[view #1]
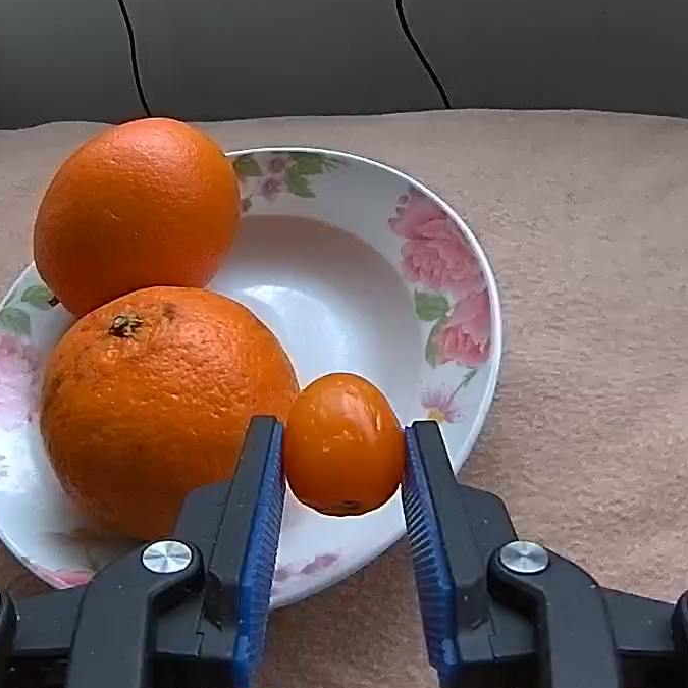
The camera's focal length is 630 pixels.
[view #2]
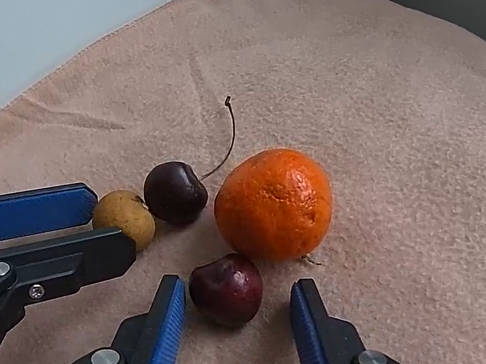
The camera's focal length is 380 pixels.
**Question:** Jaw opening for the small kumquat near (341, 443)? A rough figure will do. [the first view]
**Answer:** 0.02 meters

